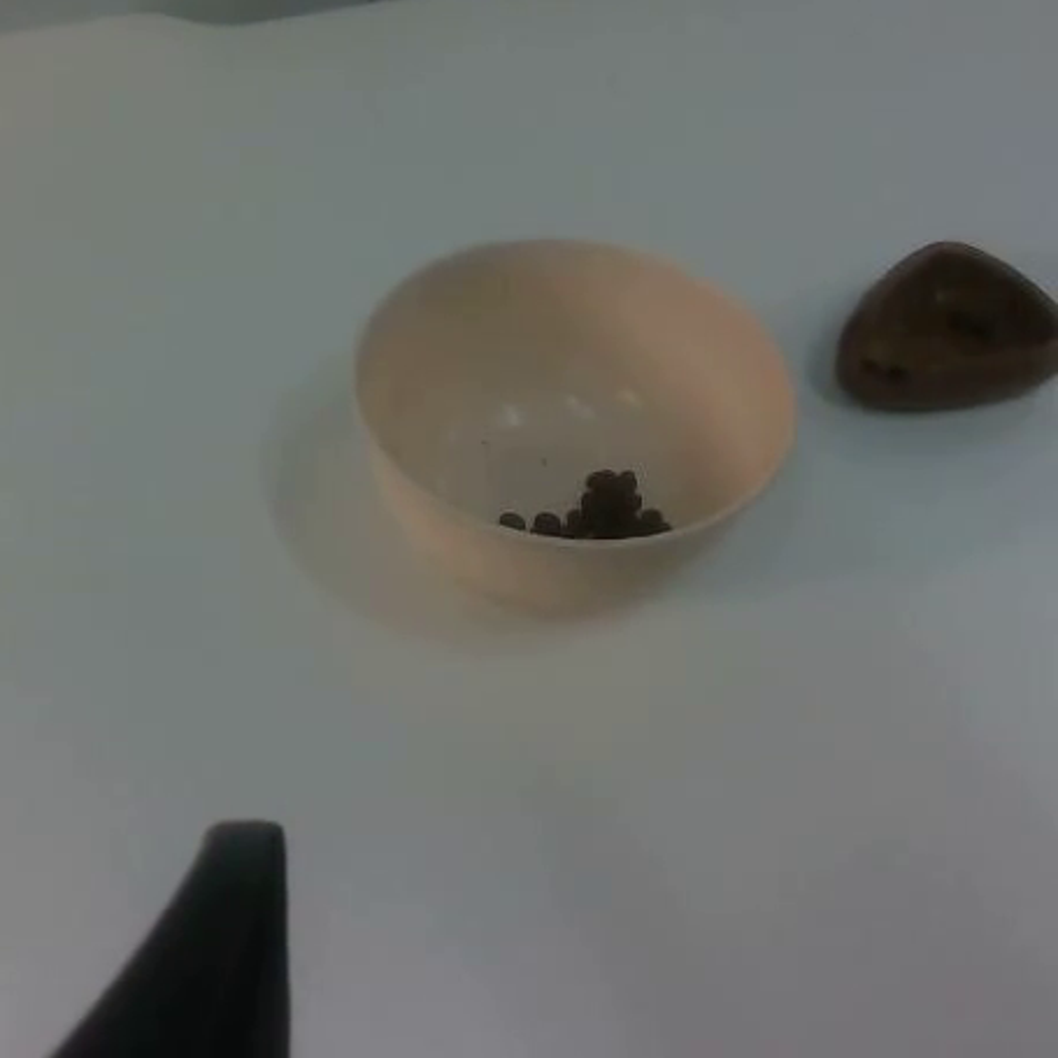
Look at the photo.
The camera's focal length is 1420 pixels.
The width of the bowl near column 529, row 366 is 143 millimeters.
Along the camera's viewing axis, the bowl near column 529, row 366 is 541 millimeters out.
